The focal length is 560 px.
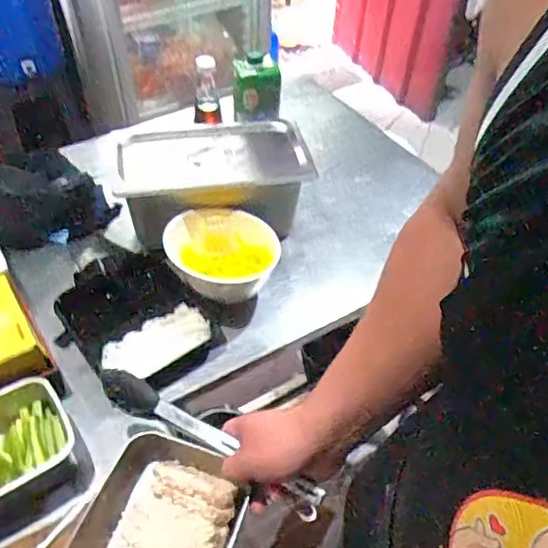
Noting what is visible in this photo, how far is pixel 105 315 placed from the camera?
2.602ft

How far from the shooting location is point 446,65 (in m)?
2.50

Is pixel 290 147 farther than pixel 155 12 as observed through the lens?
No

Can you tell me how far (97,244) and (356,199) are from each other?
475 mm

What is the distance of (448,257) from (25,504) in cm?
57.5

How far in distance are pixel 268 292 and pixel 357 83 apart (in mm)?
2022

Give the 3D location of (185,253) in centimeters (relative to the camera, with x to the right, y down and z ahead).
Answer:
(-12.9, -2.9, 81.8)

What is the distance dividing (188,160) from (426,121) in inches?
74.34

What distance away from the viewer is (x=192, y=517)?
56.8 centimetres

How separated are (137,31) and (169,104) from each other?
0.39m

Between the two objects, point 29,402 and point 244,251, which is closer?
point 29,402

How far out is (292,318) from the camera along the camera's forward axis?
2.848ft

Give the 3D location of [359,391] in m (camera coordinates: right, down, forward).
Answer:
(0.080, 0.110, 0.523)

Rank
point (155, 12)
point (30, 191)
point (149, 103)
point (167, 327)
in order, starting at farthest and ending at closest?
point (149, 103) → point (155, 12) → point (30, 191) → point (167, 327)

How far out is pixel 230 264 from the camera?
2.701 feet

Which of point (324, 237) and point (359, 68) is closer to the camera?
point (324, 237)

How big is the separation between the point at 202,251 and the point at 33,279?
32.4cm

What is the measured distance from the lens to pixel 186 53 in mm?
1924

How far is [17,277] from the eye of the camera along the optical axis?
3.038 ft

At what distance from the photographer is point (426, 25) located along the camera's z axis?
234.1 centimetres

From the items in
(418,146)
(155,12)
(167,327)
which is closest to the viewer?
(167,327)

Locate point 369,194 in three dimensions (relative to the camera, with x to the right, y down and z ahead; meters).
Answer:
(0.180, -0.149, 1.073)

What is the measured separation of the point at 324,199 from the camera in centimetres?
106.0
